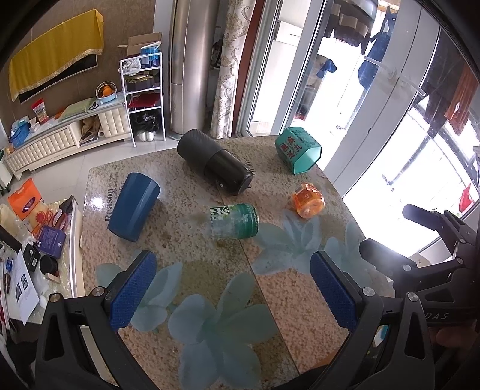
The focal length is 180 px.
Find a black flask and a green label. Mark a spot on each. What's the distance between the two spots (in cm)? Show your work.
Black flask: pixel (214, 162), depth: about 36.8 cm
Green label: pixel (235, 221), depth: about 30.2 cm
Offset in the image plane: about 12.0 cm
Depth offset = 36.8 - 30.2 = 6.6 cm
Straight-line distance = sqrt(offset in the image plane^2 + depth offset^2) = sqrt(12.0^2 + 6.6^2) = 13.7 cm
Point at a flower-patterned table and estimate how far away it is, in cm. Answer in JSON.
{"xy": [210, 300], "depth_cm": 27.4}
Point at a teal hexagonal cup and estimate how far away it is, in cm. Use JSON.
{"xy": [297, 150], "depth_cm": 42.5}
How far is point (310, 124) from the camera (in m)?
1.821
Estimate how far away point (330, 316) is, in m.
0.276
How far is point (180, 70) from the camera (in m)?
1.144
